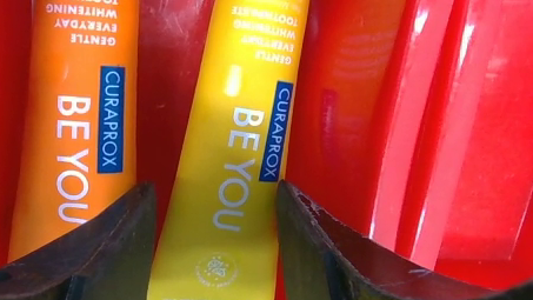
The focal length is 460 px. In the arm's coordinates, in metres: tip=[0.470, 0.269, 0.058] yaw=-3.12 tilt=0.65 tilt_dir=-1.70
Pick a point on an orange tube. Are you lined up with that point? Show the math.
Orange tube: pixel (79, 146)
Where the gripper would land if lowered straight down: (213, 192)
Error right in the image ≈ -0.040 m
Error up in the image ≈ 0.018 m
Image right, in the arm's axes = (cos(yaw), sin(yaw)) = (cos(-3.12), sin(-3.12)) = (-1.000, -0.022)
Image up, in the arm's axes = (-sin(yaw), cos(yaw)) = (0.022, -1.000)
Move = error right · image right + error up · image up = -0.040 · (-1.000, -0.022) + 0.018 · (0.022, -1.000) = (0.040, -0.017) m
Target = tip + move = (0.470, 0.269) + (0.040, -0.017) = (0.510, 0.252) m
Length of the move = √(0.040² + (-0.017)²) = 0.043 m
Lined up (within 0.02 m)? 0.043 ≥ 0.02, so no
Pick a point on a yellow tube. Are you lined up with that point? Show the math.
Yellow tube: pixel (212, 287)
Where the gripper would land if lowered straight down: (213, 192)
Error right in the image ≈ -0.001 m
Error up in the image ≈ -0.033 m
Image right, in the arm's axes = (cos(yaw), sin(yaw)) = (cos(-3.12), sin(-3.12)) = (-1.000, -0.022)
Image up, in the arm's axes = (-sin(yaw), cos(yaw)) = (0.022, -1.000)
Move = error right · image right + error up · image up = -0.001 · (-1.000, -0.022) + (-0.033) · (0.022, -1.000) = (0.000, 0.033) m
Target = tip + move = (0.470, 0.269) + (0.000, 0.033) = (0.470, 0.302) m
Length of the move = √(0.000² + 0.033²) = 0.033 m
Lined up (within 0.02 m)? 0.033 ≥ 0.02, so no
